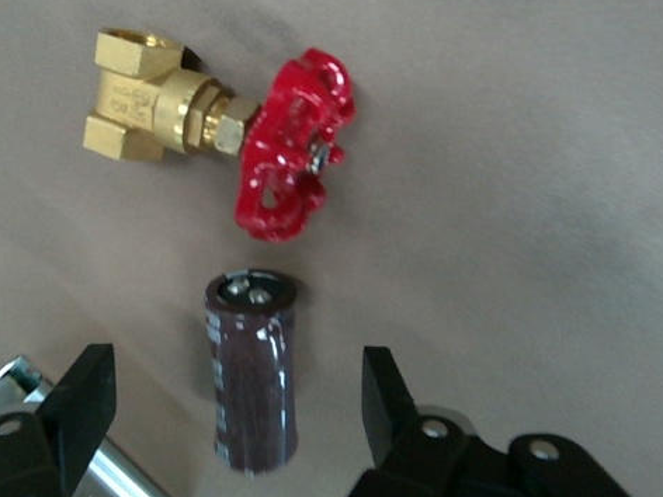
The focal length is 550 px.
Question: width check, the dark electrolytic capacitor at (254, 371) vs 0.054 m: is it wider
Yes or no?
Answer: No

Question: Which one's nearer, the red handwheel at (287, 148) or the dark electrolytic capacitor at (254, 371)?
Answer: The red handwheel is closest.

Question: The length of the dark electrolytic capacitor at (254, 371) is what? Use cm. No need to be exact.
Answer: It's 7 cm long.

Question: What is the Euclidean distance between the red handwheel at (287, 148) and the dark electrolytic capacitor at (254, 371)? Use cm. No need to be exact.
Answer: Around 8 cm.

